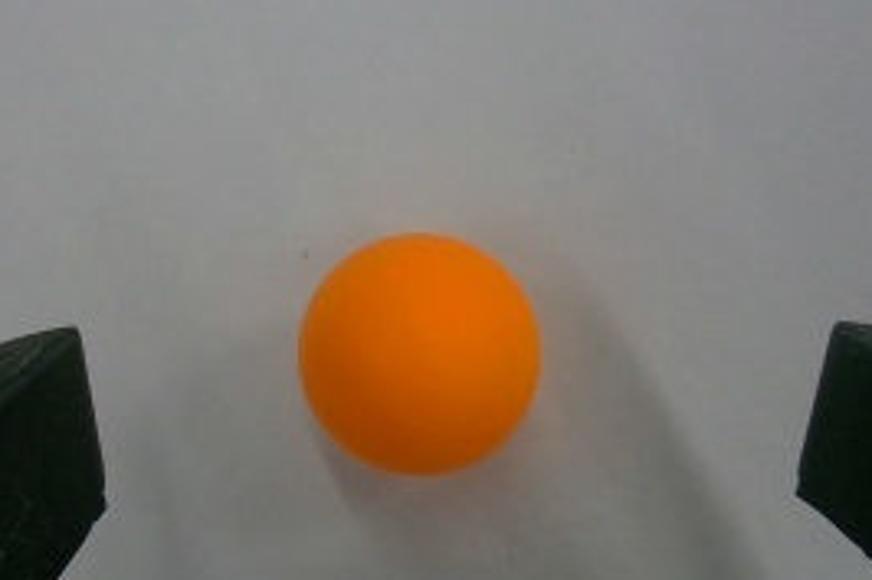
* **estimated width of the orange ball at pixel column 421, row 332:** 3.8 cm
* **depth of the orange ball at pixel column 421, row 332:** 10.5 cm
